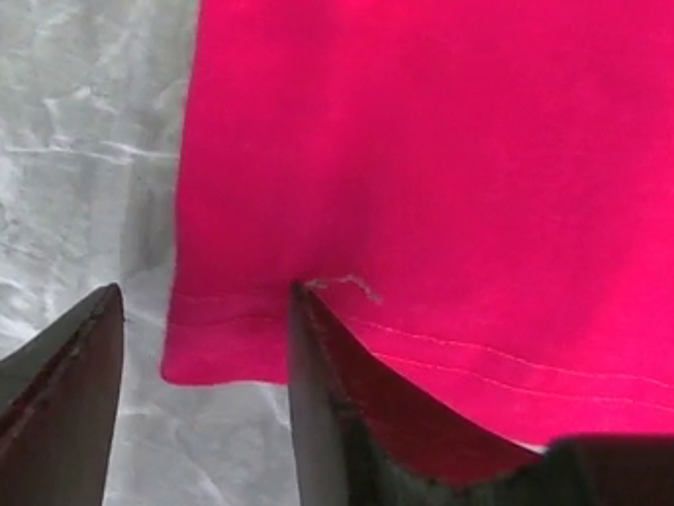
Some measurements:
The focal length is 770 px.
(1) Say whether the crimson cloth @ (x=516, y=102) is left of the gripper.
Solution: Nope.
